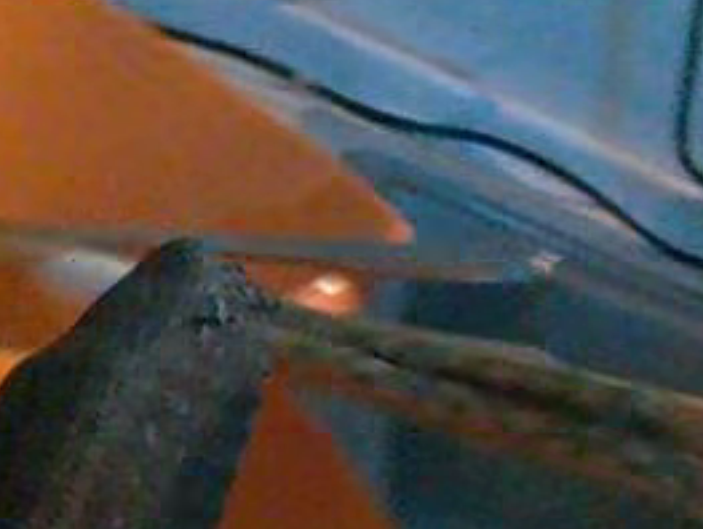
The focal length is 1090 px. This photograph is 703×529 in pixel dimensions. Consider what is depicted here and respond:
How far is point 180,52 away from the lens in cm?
30.9

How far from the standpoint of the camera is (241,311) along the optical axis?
97 millimetres

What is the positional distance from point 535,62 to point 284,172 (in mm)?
305

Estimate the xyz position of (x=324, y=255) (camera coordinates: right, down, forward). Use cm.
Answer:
(-0.5, -0.2, 22.3)

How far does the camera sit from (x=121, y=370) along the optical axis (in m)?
0.077

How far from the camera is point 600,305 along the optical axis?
0.508 m

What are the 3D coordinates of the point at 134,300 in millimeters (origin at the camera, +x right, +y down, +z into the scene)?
(-16, 3, 87)

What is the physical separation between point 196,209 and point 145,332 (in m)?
0.204

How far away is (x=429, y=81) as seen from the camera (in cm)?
56.1

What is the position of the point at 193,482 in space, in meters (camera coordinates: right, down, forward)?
(-0.011, 0.016, 0.082)

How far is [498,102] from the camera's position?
1.864 feet

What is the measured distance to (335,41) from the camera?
551 mm

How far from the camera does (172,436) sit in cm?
8.0

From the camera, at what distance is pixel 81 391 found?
0.245 feet
